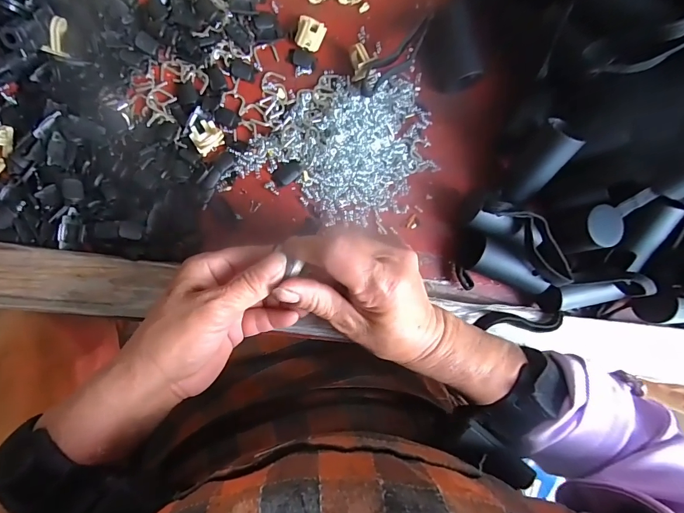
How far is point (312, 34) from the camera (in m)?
0.297
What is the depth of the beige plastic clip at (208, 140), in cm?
29.0
